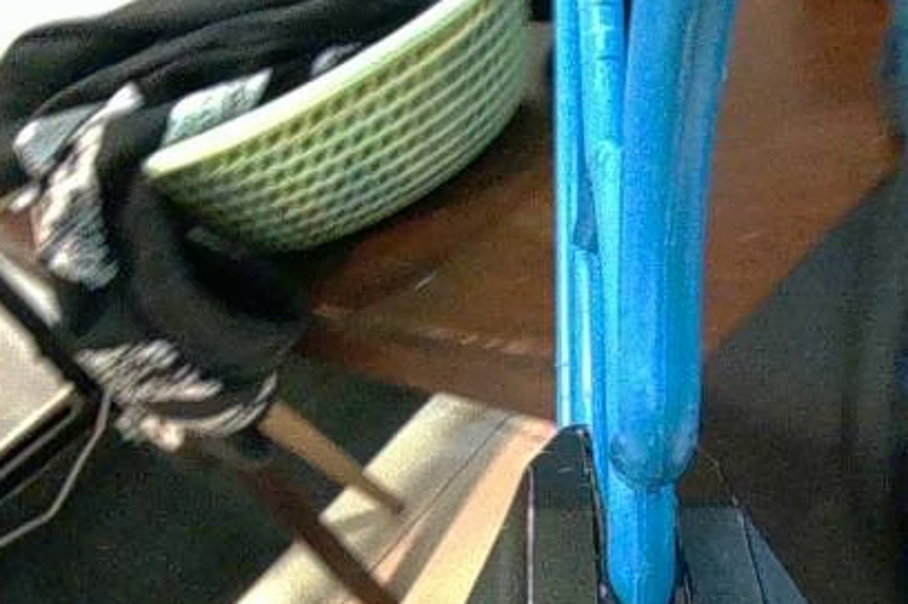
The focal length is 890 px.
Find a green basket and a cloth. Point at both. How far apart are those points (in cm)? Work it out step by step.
Green basket: at (314, 165), depth: about 38.9 cm
Cloth: at (127, 87), depth: about 40.4 cm
Gap in the image plane: about 9.5 cm
Depth gap = 40.4 - 38.9 = 1.5 cm
Distance = sqrt(gap in the image plane^2 + depth gap^2) = sqrt(9.5^2 + 1.5^2) = 9.6 cm
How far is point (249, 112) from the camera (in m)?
0.38
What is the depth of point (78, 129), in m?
0.39
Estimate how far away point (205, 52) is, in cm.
41.4
